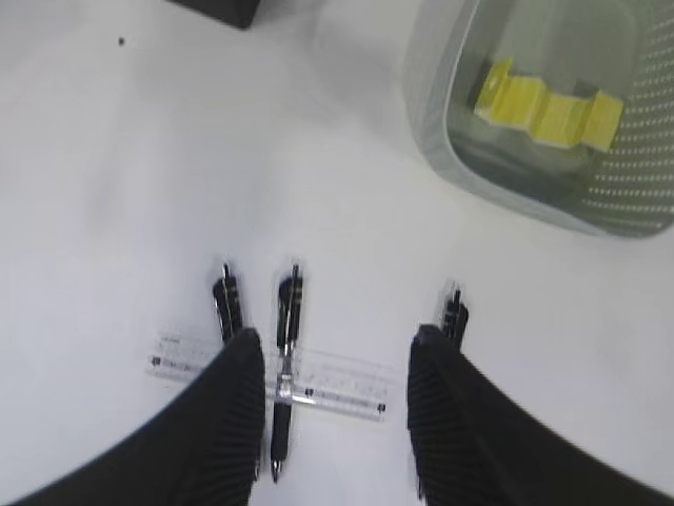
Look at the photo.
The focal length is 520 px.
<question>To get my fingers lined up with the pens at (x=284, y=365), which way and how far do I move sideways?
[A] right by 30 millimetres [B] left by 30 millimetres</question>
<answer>B</answer>
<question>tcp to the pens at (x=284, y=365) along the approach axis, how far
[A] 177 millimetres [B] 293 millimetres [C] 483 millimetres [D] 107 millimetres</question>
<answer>A</answer>
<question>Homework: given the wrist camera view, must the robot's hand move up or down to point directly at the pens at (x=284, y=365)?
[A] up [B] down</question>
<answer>B</answer>
